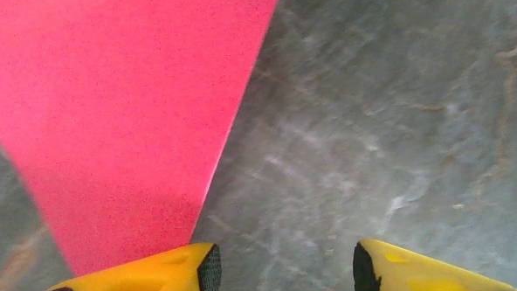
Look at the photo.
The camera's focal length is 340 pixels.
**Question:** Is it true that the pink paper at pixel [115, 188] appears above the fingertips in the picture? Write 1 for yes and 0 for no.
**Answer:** 1

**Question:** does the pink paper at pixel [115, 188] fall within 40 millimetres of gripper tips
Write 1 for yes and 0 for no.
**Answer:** 0

